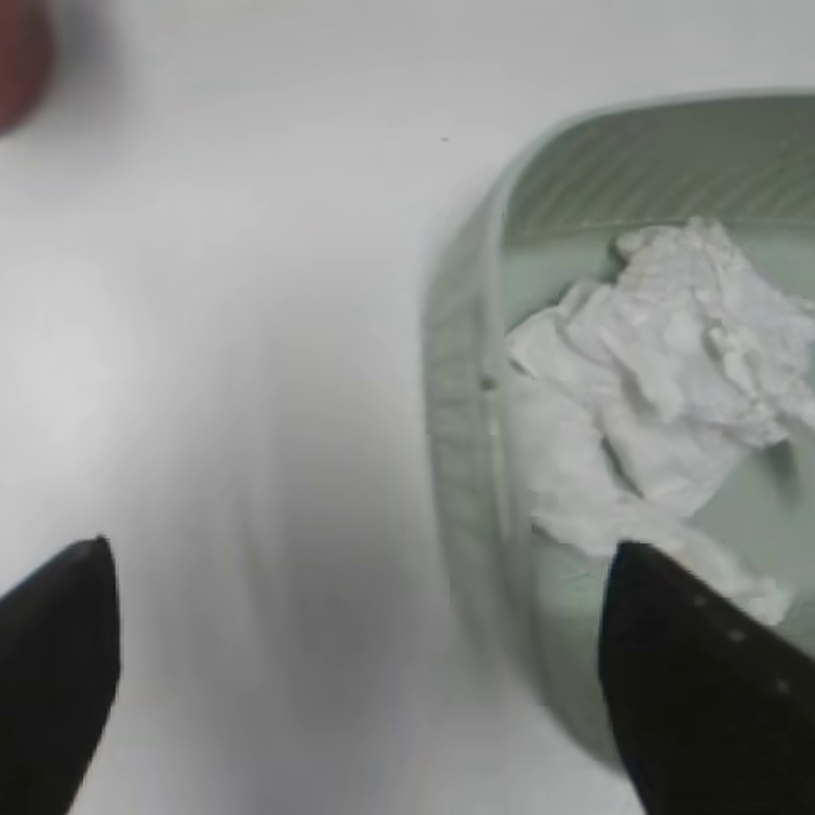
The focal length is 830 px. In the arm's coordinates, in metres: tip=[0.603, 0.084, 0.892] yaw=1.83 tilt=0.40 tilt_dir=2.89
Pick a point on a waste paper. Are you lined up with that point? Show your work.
Waste paper: at (673, 365)
Spot straight below the gripper: (265, 485)
Error right in the image: about 0.126 m
Error up in the image: about 0.038 m
Image right, in the arm's axes = (cos(yaw), sin(yaw)) = (cos(1.83), sin(1.83)) = (-0.256, 0.967)
Image up, in the arm's axes = (-sin(yaw), cos(yaw)) = (-0.967, -0.256)
Move = error right * image right + error up * image up = 0.126 * (-0.256, 0.967) + 0.038 * (-0.967, -0.256) = (-0.069, 0.112) m
Target = tip + move = (0.603, 0.084) + (-0.069, 0.112) = (0.534, 0.196) m
Distance to move = sqrt((-0.069)^2 + 0.112^2) = 0.132 m
Lined up (within 0.02 m)? 0.132 >= 0.02, so no
